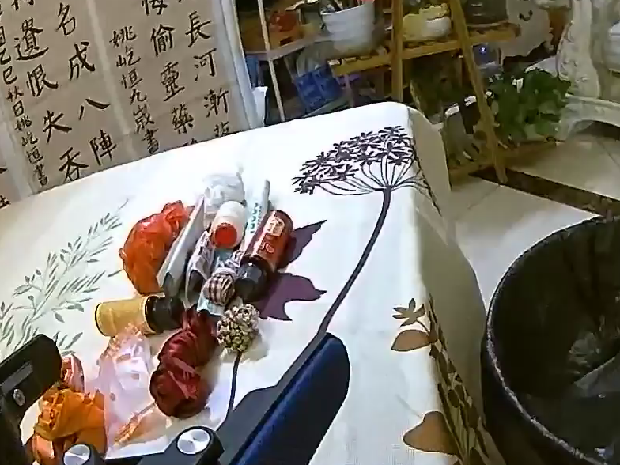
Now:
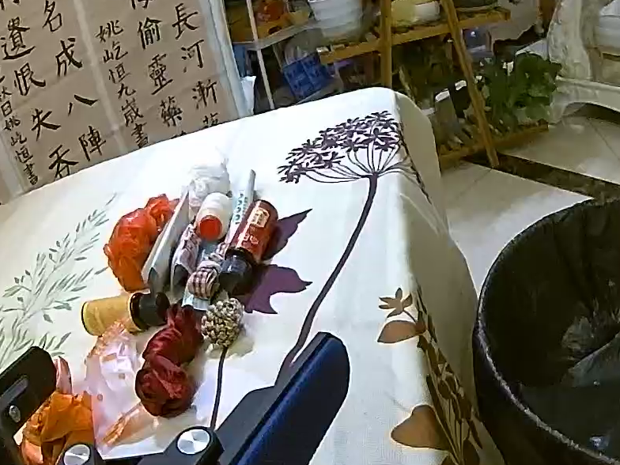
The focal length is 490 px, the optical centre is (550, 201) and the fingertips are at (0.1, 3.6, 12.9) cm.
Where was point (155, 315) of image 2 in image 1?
[170, 318]
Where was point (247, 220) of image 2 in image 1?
[262, 229]
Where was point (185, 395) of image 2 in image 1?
[200, 396]
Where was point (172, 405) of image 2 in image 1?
[185, 406]
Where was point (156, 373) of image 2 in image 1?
[171, 374]
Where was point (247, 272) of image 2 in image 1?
[261, 279]
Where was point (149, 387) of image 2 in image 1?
[163, 387]
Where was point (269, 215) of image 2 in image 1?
[284, 225]
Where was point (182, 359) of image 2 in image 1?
[197, 362]
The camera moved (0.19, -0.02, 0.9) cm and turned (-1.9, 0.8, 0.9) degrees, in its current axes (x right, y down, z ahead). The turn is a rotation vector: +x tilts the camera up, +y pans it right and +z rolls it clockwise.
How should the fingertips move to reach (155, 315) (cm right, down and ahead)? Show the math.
Same point in image 1: (170, 318)
Lens distortion: too large to triangulate
Depth ≈ 21.6 cm
Right of the camera ≈ -23.8 cm
Down from the camera ≈ 6.8 cm
From the fingertips = (right, down, depth) - fingertips = (-23.8, 6.8, 21.6) - (0.1, 3.6, 12.9) = (-23.9, 3.2, 8.7) cm
If I closed now, would that point be between the fingertips? no
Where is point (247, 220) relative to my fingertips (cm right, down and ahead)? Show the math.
Same point in image 1: (262, 229)
Lens distortion: too large to triangulate
Depth ≈ 27.6 cm
Right of the camera ≈ -19.9 cm
Down from the camera ≈ 1.2 cm
From the fingertips = (right, down, depth) - fingertips = (-19.9, 1.2, 27.6) - (0.1, 3.6, 12.9) = (-20.0, -2.4, 14.7) cm
If I closed now, would that point be between the fingertips? no
